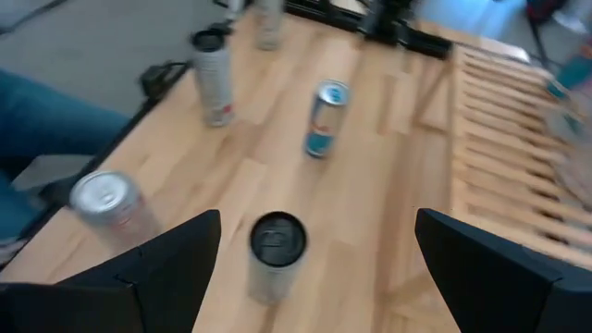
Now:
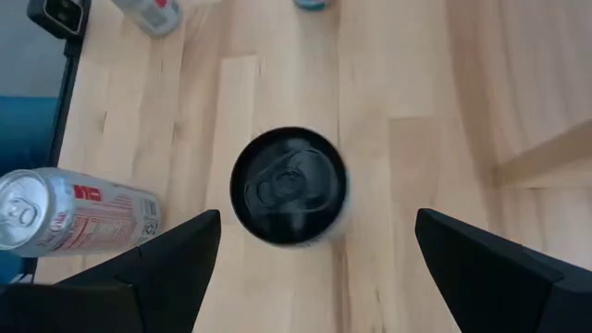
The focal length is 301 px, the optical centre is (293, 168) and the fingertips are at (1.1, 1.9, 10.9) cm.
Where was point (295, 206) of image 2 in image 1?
[278, 249]
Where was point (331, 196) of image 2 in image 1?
[296, 252]
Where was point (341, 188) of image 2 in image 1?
[301, 251]
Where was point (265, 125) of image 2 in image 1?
[254, 213]
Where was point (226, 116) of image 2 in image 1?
[231, 195]
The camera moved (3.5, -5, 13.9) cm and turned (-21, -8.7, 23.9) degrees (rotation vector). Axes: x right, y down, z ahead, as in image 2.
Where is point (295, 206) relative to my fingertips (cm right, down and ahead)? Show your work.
Same point in image 1: (278, 249)
Lens distortion: small
Without the rotation = (278, 249) rotated by (21, 8.7, -23.9) degrees = (334, 130)
Parallax in y = 130 - 206 = -76 px
Pixels from centre = 130 - 168 = -38 px
Depth = (focal length * move down - pixels from centre * move ahead) / parallax = (301 * (-5) - (-38) * 13.9) / (-76) = (-1505 - (-528.2)) / (-76) = -976.8 / (-76) = 12.9 cm
Right of the camera = (x - centre x) * depth / focal length = (295 - 293) * 12.9 / 301 = 0.1 cm
Down from the camera = (y - centre y) * depth / focal length = (206 - 168) * 12.9 / 301 = 1.6 cm
From the fingertips = (right, down, depth) - fingertips = (0.1, 1.6, 12.9) - (1.1, 1.9, 10.9) = (-1.0, -0.3, 2.0) cm
Between the fingers? no
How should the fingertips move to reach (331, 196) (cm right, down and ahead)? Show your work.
Same point in image 1: (296, 252)
Lens distortion: small
Without the rotation = (296, 252) rotated by (21, 8.7, -23.9) degrees = (351, 125)
Parallax in y = 125 - 196 = -71 px
Pixels from centre = 125 - 168 = -43 px
Depth = (focal length * move down - pixels from centre * move ahead) / parallax = (301 * (-5) - (-43) * 13.9) / (-71) = (-1505 - (-597.7)) / (-71) = -907.3 / (-71) = 12.8 cm
Right of the camera = (x - centre x) * depth / focal length = (331 - 293) * 12.8 / 301 = 1.6 cm
Down from the camera = (y - centre y) * depth / focal length = (196 - 168) * 12.8 / 301 = 1.2 cm
From the fingertips = (right, down, depth) - fingertips = (1.6, 1.2, 12.8) - (1.1, 1.9, 10.9) = (0.5, -0.7, 1.9) cm
Between the fingers? no
